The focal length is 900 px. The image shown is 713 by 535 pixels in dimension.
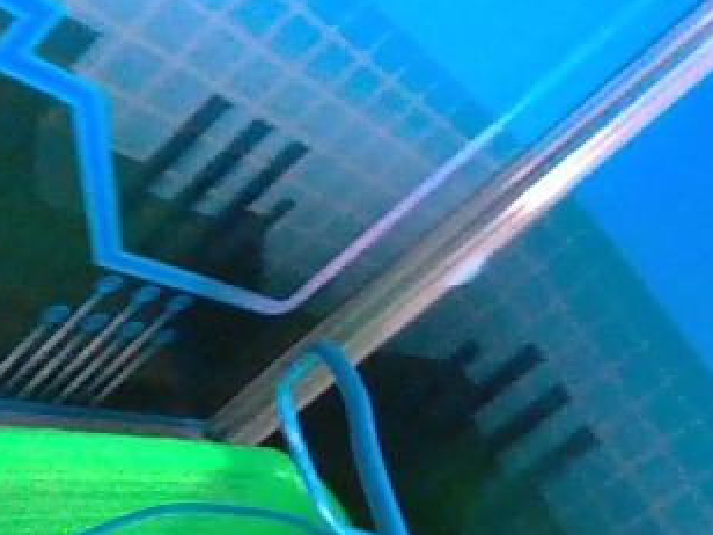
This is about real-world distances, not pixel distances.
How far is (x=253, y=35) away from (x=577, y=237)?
36.1cm

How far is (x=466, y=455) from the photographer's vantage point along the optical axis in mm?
794

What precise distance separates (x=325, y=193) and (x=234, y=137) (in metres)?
0.115

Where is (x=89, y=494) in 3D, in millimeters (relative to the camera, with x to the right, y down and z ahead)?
(-176, 150, 604)

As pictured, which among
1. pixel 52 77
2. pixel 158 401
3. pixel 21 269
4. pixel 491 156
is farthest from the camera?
pixel 158 401

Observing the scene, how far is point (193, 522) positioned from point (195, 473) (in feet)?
0.226

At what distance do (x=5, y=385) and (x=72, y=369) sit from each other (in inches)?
2.01

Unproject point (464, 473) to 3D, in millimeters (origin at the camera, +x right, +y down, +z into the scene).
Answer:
(96, 183, 792)

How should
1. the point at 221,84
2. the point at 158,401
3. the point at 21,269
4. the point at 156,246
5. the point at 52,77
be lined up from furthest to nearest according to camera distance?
the point at 158,401, the point at 156,246, the point at 21,269, the point at 221,84, the point at 52,77

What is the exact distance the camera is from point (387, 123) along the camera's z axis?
672 mm

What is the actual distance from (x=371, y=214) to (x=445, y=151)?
0.081m

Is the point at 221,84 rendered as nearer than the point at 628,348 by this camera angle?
Yes

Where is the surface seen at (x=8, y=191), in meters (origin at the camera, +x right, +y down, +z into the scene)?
(-0.208, -0.045, 0.554)

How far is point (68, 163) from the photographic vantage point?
1.831 feet

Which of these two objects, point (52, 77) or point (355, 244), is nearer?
point (52, 77)

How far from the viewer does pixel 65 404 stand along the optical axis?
76.4 cm

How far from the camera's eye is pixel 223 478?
692mm

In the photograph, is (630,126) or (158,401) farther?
(158,401)

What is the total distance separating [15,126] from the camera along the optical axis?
1.700 feet

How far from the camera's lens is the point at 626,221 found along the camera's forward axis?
2.485 feet

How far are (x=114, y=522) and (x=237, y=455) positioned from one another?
11.8 centimetres

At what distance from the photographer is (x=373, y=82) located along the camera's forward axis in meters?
0.629

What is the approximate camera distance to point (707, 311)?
707 mm
